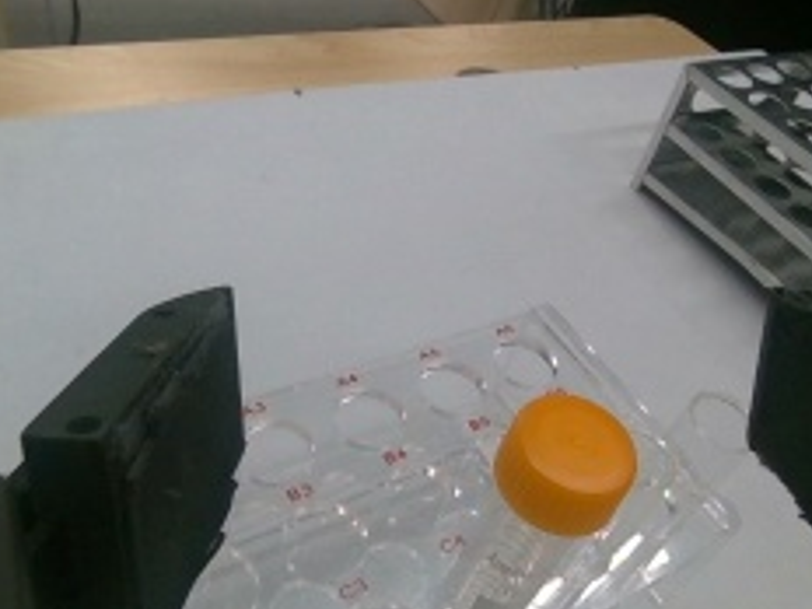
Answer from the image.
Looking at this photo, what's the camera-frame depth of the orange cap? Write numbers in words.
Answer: One hundred seventeen millimetres.
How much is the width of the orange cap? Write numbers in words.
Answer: Nineteen millimetres.
